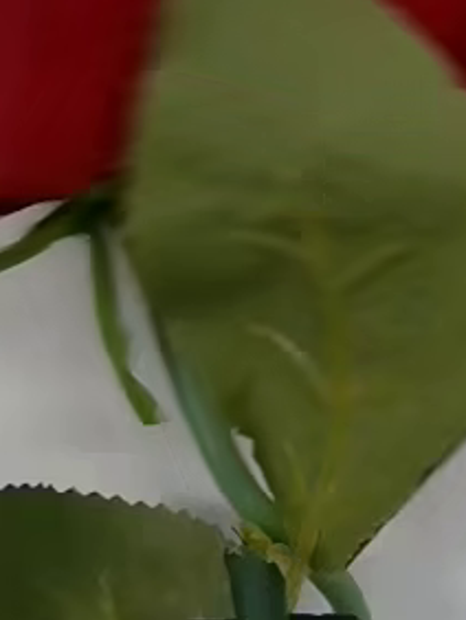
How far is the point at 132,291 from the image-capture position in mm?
133

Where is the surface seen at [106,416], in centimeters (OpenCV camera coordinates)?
(-2.0, 1.6, 13.8)

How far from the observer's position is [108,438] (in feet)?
0.454

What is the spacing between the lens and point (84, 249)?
133 mm

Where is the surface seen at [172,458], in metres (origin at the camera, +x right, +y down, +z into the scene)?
(-0.009, 0.022, 0.135)

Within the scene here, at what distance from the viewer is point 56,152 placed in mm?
126

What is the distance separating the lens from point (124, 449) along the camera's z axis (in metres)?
0.138

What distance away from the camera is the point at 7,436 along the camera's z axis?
14.2 centimetres

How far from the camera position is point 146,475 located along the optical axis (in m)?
0.136

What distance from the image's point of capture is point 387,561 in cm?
13.3

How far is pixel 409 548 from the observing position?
13.2cm
